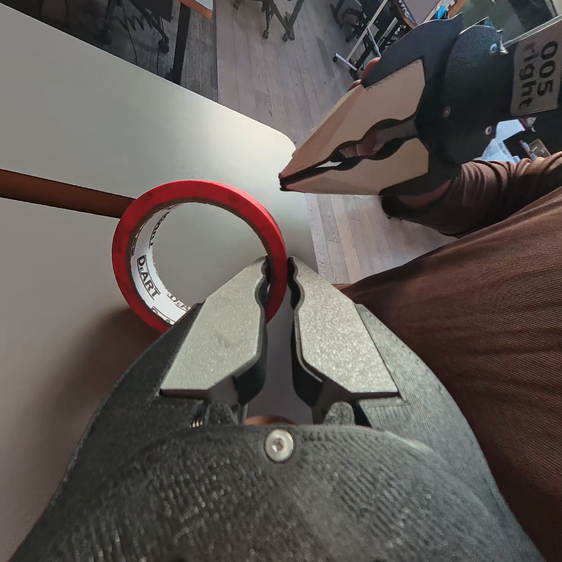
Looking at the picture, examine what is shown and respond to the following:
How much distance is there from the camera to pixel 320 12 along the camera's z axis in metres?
3.924

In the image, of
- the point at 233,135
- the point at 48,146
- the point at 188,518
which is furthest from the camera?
the point at 233,135

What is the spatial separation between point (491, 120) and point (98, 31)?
2378 millimetres

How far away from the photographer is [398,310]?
233mm

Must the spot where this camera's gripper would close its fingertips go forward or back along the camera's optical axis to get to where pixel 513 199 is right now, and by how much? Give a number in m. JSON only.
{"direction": "forward", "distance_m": 0.135}

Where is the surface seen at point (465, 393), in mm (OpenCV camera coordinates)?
(130, 79, 166)

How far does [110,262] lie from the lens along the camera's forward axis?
0.158 meters

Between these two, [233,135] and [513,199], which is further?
[513,199]

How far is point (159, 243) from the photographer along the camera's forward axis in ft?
0.592

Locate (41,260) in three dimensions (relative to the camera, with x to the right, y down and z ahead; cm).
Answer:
(-14.3, -1.2, 14.1)

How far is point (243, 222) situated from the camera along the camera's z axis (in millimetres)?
227

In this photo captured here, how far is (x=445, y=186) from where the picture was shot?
273 mm

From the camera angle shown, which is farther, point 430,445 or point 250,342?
point 250,342

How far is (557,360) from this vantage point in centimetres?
14.4

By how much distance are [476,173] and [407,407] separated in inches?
13.44

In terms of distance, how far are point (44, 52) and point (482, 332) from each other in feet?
1.330

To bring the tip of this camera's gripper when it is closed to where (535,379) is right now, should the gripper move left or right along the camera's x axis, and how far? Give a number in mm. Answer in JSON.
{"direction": "right", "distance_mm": 159}

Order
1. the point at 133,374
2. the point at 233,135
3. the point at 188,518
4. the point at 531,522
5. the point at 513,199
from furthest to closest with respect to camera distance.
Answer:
the point at 513,199
the point at 233,135
the point at 531,522
the point at 133,374
the point at 188,518

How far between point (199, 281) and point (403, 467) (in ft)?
0.550

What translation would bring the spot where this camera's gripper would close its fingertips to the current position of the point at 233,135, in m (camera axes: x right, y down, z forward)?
(-0.053, -0.149, 0.112)

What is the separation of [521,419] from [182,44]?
77.26 inches

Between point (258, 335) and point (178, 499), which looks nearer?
point (178, 499)

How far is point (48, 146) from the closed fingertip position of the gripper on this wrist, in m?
0.182

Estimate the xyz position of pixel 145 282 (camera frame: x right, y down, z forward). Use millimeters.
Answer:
(-83, 1, 145)

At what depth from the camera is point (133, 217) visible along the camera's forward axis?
0.390 feet

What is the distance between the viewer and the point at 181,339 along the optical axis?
0.260 ft

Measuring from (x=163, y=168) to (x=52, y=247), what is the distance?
10.5 centimetres
